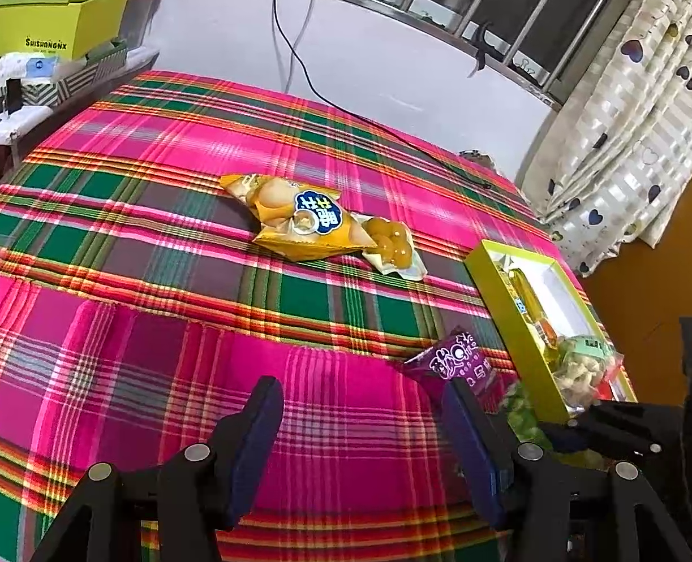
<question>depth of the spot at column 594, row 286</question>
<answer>about 0.981 m</answer>
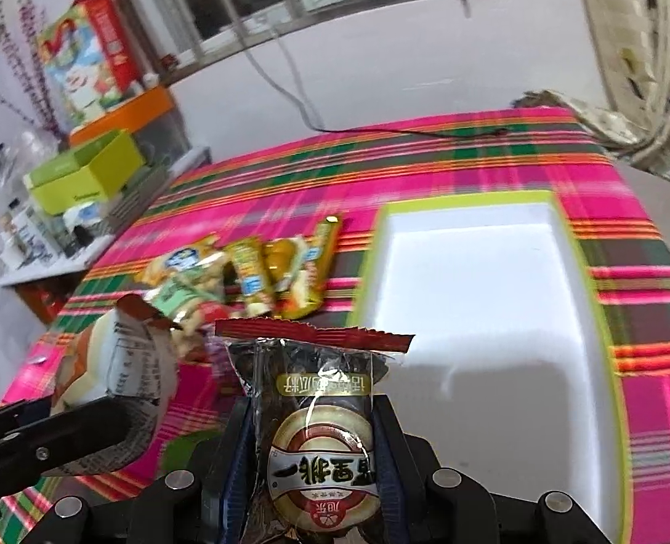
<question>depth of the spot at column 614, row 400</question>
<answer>about 0.144 m</answer>
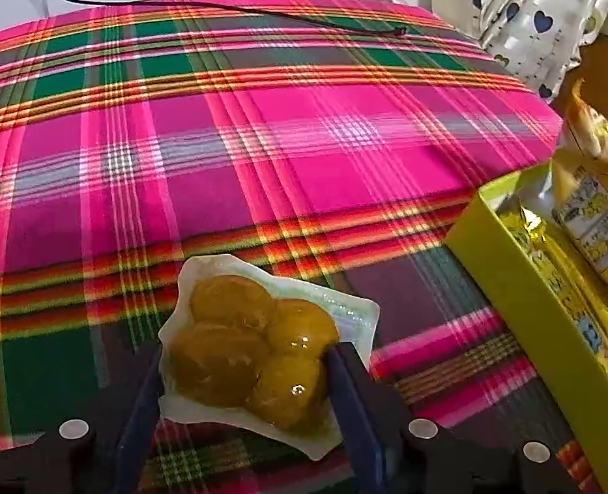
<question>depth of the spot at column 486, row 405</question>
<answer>about 0.140 m</answer>
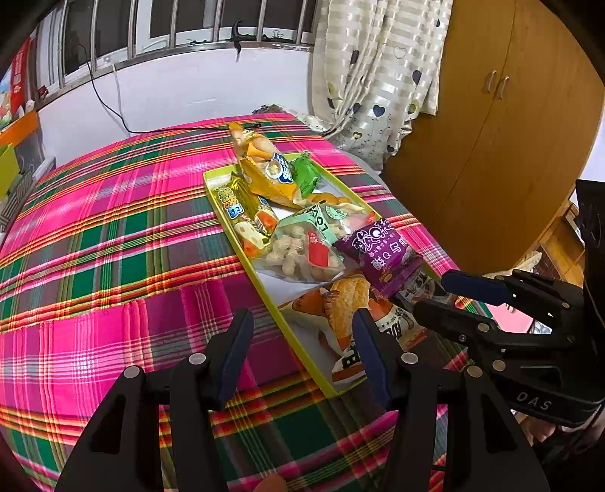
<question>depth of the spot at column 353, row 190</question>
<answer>about 0.340 m</answer>
